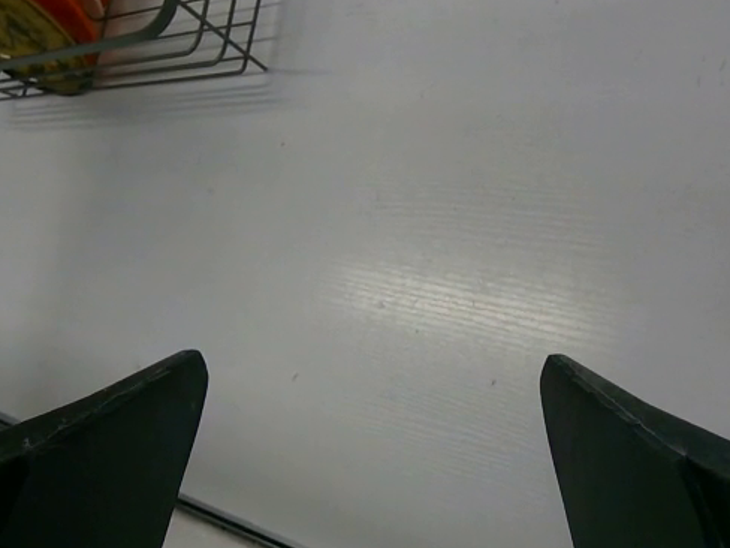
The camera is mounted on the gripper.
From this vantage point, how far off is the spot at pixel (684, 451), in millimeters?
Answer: 81 millimeters.
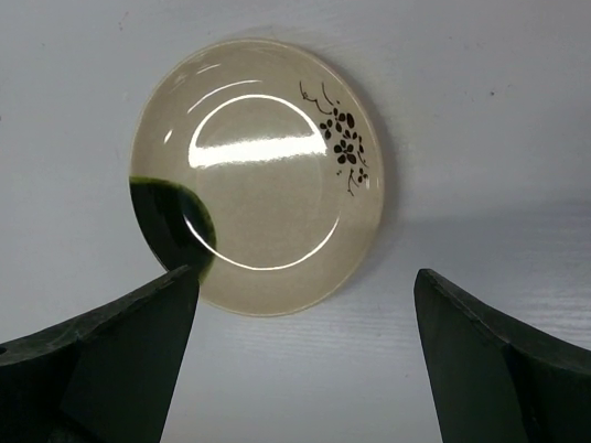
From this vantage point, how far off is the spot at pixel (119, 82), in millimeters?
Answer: 274 millimeters.
